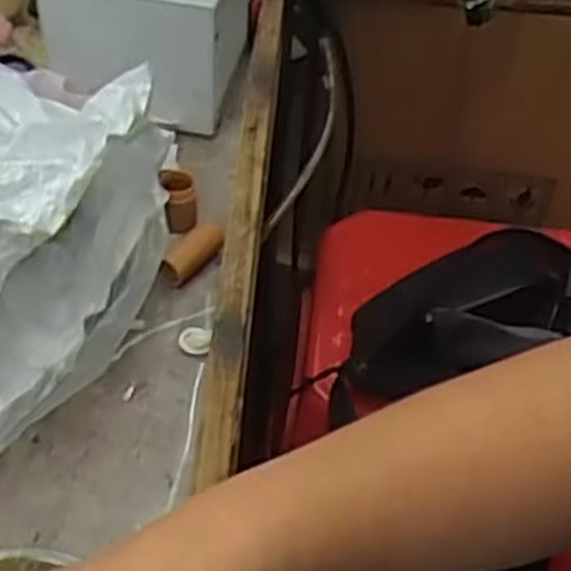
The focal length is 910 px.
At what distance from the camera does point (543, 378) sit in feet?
1.19

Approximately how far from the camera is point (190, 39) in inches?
25.00

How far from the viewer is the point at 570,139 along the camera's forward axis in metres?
1.05

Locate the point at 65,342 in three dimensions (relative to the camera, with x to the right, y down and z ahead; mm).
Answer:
(-123, 32, 500)

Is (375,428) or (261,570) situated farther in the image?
(375,428)

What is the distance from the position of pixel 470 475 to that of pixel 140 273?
239mm

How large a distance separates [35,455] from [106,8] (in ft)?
1.07

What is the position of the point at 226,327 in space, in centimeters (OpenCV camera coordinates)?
(-3.4, 2.4, 51.6)

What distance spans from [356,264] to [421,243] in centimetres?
6.8

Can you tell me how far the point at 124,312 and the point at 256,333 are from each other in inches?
24.11

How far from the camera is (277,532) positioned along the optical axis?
0.918 ft

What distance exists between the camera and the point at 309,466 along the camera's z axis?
0.30 m

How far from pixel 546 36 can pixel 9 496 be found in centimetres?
65.5

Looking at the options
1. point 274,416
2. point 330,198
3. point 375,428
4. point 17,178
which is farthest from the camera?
point 274,416

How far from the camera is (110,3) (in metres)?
0.63

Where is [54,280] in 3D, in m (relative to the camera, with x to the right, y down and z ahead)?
(-0.142, -0.003, 0.552)

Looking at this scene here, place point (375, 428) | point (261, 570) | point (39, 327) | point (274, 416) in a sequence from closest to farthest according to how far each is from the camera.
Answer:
point (261, 570)
point (375, 428)
point (39, 327)
point (274, 416)

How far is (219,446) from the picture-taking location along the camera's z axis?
0.46 meters

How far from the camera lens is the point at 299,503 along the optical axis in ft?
0.95

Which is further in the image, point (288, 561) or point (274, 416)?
point (274, 416)

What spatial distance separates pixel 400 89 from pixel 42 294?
1.746 ft

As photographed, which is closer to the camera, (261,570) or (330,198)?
(261,570)

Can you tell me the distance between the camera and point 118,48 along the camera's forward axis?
2.144ft
